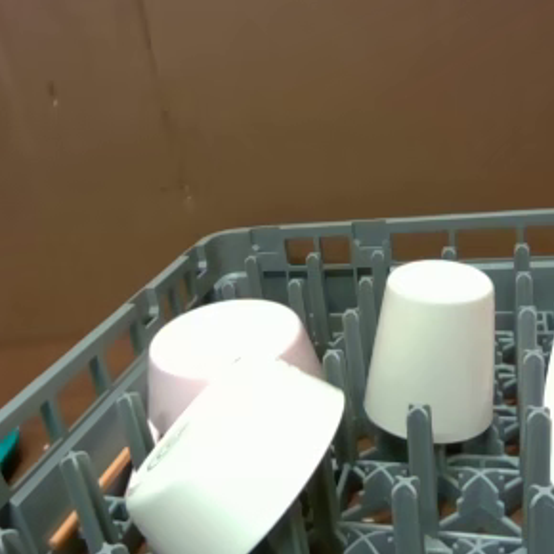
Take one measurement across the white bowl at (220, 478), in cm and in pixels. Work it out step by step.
Physical size: about 10.3 cm
Edge pixels: (156, 553), (309, 374)
Size in the image = sqrt((309 - 156)^2 + (553 - 374)^2) = 235 px
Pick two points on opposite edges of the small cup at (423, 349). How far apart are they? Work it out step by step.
Physical size: about 6.3 cm
Edge pixels: (375, 346), (493, 355)
Size in the image = sqrt((493 - 375)^2 + (355 - 346)^2) = 118 px
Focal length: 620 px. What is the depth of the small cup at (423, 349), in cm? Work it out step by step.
Distance = focal length * physical size / size in the image = 620 * 6.3 / 118 = 33.1 cm
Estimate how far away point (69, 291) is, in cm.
64.6
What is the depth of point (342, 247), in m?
0.540
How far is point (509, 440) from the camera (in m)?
0.374
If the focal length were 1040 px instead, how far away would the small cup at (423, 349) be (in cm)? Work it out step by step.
Distance = focal length * physical size / size in the image = 1040 * 6.3 / 118 = 55.5 cm
